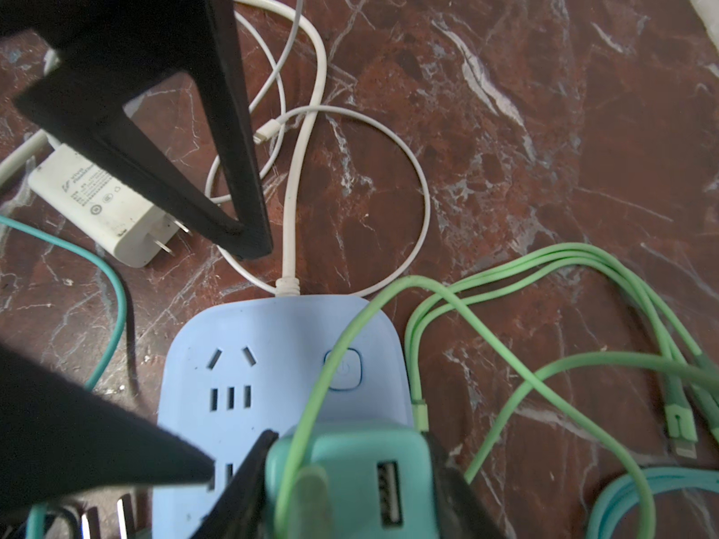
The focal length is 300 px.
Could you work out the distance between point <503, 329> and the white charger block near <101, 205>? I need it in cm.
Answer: Approximately 20.8 centimeters.
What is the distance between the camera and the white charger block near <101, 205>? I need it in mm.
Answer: Around 138 millimeters.
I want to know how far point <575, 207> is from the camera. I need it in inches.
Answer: Maybe 7.6 inches.
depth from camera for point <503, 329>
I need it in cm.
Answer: About 16.6 centimeters.
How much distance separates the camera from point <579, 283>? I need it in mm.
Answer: Roughly 178 millimeters.
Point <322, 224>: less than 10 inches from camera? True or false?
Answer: True.
